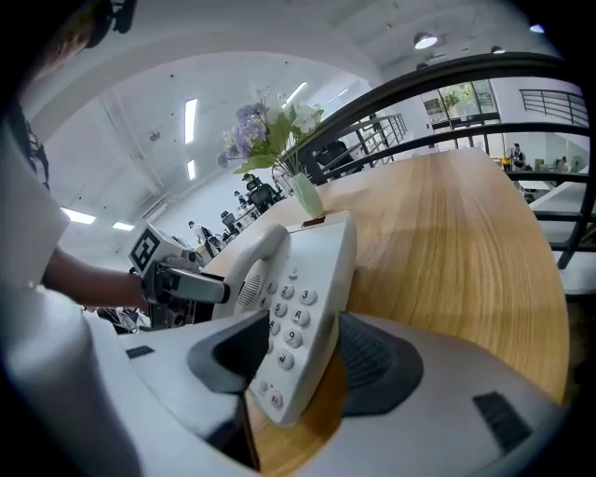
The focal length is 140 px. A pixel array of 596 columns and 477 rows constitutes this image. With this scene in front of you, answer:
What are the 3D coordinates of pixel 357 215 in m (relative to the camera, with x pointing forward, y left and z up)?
(0.277, -0.118, 0.053)

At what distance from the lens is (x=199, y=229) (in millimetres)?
3875

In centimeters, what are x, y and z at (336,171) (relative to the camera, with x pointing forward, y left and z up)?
(69.3, -19.4, 36.9)

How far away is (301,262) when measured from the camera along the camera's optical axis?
0.152 meters

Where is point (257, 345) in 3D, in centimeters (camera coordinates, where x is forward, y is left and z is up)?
(7.7, 2.8, -6.7)

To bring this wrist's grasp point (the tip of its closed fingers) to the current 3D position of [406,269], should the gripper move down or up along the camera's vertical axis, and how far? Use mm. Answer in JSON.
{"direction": "up", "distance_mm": 22}

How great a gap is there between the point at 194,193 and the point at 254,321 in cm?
594.5

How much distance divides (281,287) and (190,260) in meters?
0.181

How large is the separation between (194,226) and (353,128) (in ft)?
16.497

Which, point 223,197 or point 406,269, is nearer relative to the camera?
point 406,269

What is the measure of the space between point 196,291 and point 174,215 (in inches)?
229.64

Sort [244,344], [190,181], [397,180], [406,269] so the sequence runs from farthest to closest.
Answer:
1. [190,181]
2. [397,180]
3. [406,269]
4. [244,344]

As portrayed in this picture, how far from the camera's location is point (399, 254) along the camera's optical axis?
6.02 inches

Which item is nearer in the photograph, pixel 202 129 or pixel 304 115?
pixel 304 115

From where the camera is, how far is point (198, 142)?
3014 millimetres

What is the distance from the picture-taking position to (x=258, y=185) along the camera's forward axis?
254.6cm

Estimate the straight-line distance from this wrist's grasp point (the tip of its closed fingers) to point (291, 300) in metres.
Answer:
0.023

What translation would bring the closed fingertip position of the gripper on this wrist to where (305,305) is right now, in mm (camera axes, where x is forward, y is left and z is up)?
(9, -12, -2)

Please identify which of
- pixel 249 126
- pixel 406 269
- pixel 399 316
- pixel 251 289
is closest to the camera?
pixel 399 316

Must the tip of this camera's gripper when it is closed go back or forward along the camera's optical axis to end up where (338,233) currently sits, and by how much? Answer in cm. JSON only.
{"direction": "forward", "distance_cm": 3.2}

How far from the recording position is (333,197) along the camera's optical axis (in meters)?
0.441

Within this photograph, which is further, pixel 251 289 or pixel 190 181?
pixel 190 181

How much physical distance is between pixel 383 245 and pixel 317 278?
11.7cm

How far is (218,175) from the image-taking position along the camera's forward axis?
183.39 inches

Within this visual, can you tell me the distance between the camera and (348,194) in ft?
1.300

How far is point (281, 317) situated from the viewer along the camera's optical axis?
4.89 inches

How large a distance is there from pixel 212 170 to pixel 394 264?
6.224 metres
